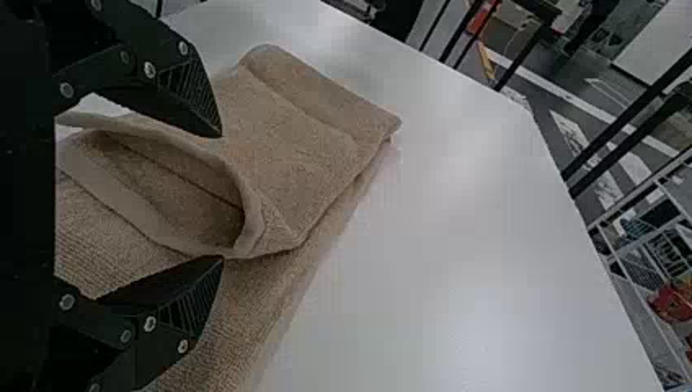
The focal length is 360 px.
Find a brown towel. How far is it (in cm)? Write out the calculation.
Position in the image: (172, 196)
Edge pixels: (71, 136), (312, 273)
Apparent span = √((312 − 71)² + (273 − 136)²) = 277 px
Physical span ≈ 18.8 cm
Depth = focal length × physical span / apparent span = 360 × 18.8 / 277 = 24.4 cm
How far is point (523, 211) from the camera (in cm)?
42.7
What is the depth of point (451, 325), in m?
0.263
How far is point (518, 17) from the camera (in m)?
5.458
